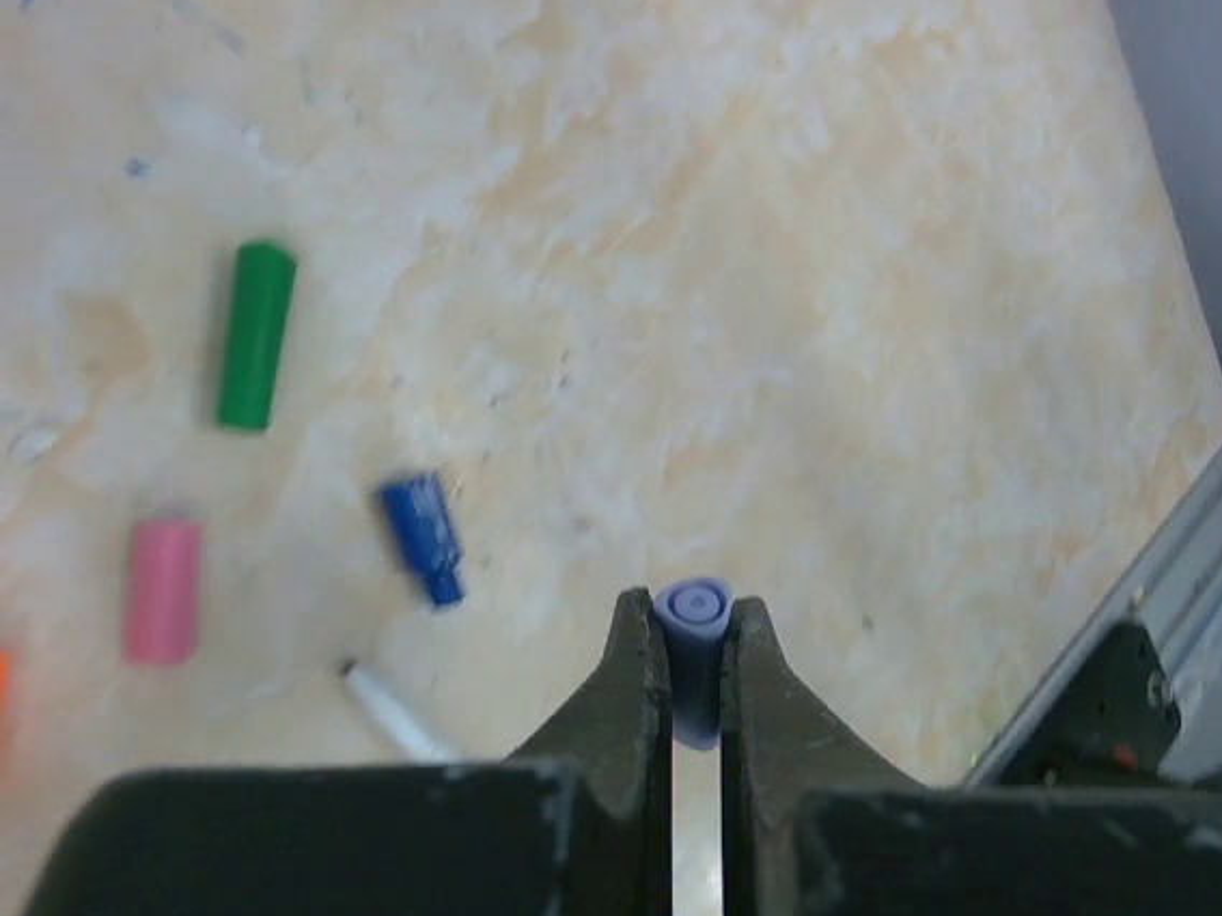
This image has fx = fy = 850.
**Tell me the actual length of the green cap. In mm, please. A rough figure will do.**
42

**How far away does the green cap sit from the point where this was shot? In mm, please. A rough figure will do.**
185

